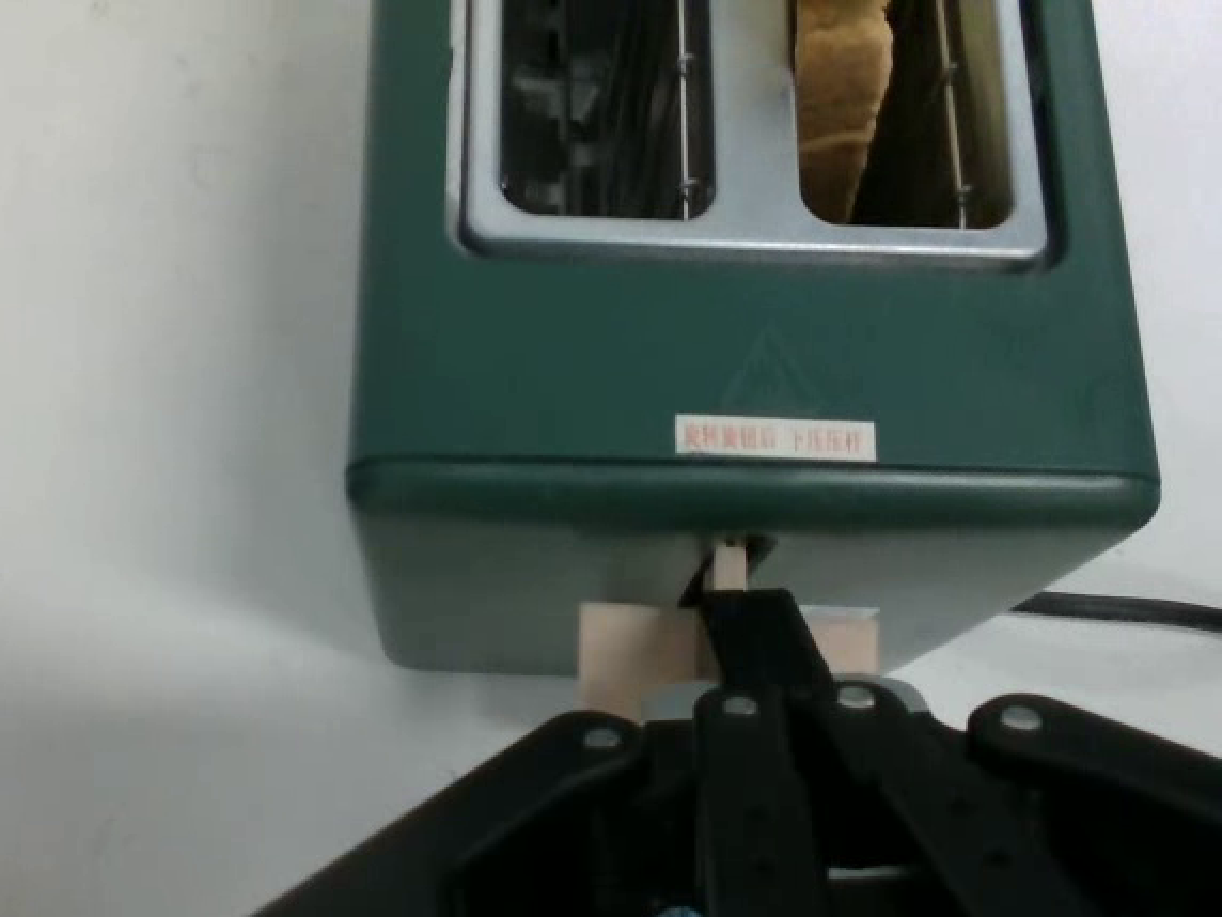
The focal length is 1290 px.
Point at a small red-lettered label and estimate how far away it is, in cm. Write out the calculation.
Pixel: (701, 432)
Opposite edges: (675, 434), (873, 443)
Apparent size = sqrt((873 - 675)^2 + (443 - 434)^2) = 198 px
Real size ≈ 3.0 cm
Depth = focal length * real size / apparent size = 1290 * 3.0 / 198 = 19.5 cm
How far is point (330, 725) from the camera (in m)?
0.333
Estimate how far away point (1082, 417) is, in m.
0.200
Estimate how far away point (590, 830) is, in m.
0.137
